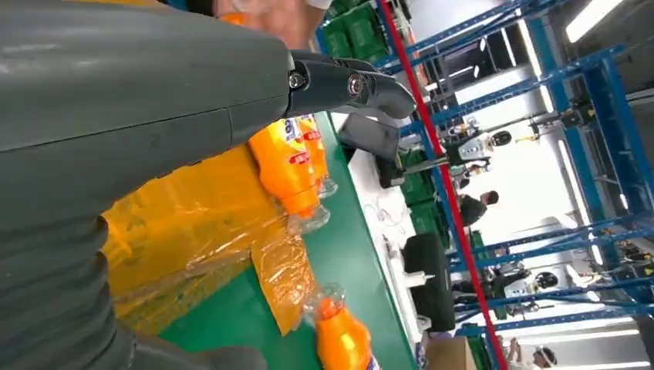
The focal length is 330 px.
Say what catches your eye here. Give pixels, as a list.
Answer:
- sheet (177, 232)

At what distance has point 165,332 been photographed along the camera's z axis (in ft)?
0.914

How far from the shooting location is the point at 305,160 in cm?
44.1
